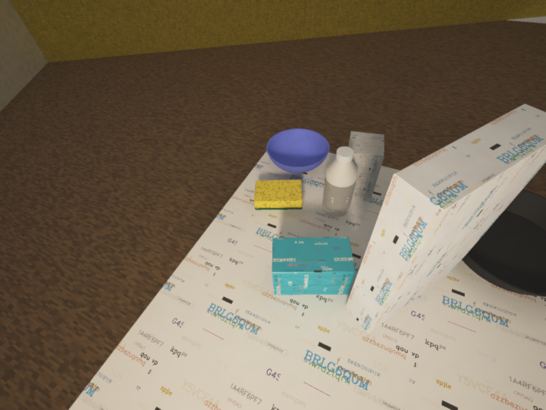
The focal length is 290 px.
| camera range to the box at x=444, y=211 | 0.228m |
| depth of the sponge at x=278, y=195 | 0.621m |
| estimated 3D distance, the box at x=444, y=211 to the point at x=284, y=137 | 0.556m |
